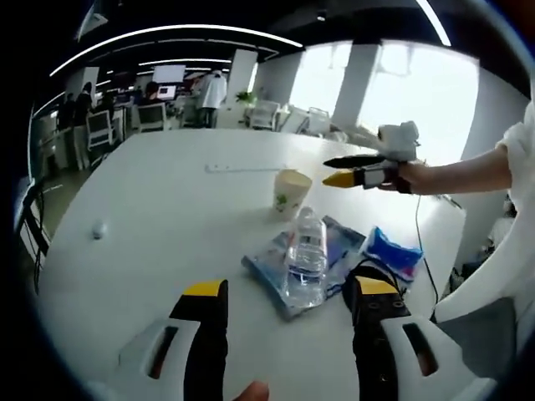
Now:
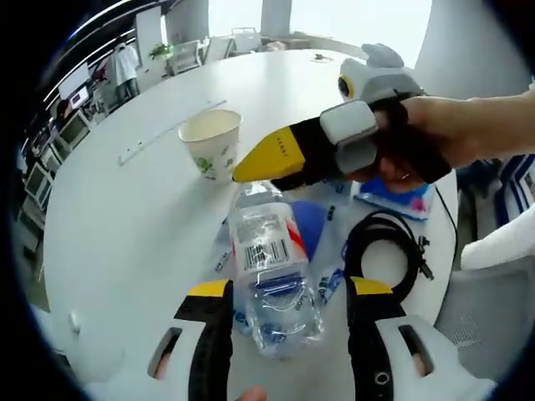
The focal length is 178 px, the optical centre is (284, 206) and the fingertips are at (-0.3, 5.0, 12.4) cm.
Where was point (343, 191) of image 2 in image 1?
[356, 246]
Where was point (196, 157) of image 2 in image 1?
[278, 192]
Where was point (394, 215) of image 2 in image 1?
[388, 271]
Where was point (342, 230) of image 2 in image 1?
[349, 265]
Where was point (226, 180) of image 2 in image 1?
[288, 216]
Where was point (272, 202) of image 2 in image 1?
[319, 226]
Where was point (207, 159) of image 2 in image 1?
[286, 197]
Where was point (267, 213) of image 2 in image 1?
[316, 229]
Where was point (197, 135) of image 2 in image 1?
[285, 179]
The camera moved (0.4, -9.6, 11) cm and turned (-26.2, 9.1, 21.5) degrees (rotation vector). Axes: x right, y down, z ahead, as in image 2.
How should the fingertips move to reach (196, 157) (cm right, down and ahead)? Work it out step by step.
In image 1: (278, 192)
Lens distortion: too large to triangulate
Depth ≈ 17.4 cm
Right of the camera ≈ -9.9 cm
Down from the camera ≈ -5.4 cm
Offset = (right, down, depth) - fingertips = (-9.9, -5.4, 17.4) - (-0.3, 5.0, 12.4) = (-9.6, -10.4, 5.0) cm
Would closing now pinch that exact spot? no
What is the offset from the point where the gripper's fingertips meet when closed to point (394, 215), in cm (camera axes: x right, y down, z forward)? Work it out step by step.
In image 1: (388, 271)
Lens distortion: too large to triangulate
Depth ≈ 20.0 cm
Right of the camera ≈ 14.2 cm
Down from the camera ≈ 1.3 cm
Offset = (right, down, depth) - fingertips = (14.2, 1.3, 20.0) - (-0.3, 5.0, 12.4) = (14.5, -3.7, 7.6) cm
Would closing now pinch that exact spot? no
